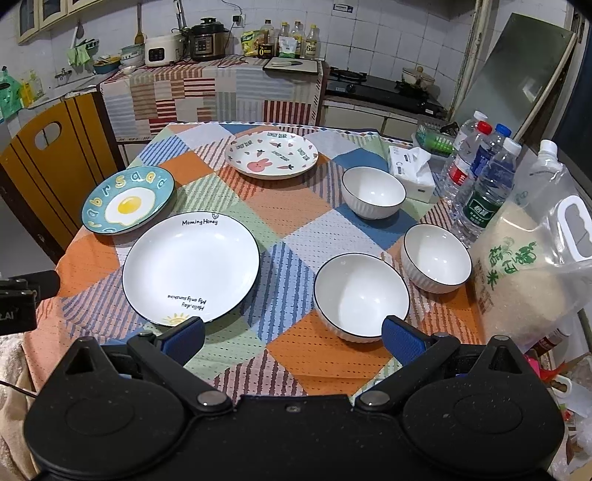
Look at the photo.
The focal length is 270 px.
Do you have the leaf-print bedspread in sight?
no
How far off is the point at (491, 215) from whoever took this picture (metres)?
approx. 0.393 meters
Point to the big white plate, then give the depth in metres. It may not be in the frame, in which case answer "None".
(190, 269), 0.393 meters
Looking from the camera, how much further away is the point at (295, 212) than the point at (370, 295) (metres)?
approx. 0.121 meters
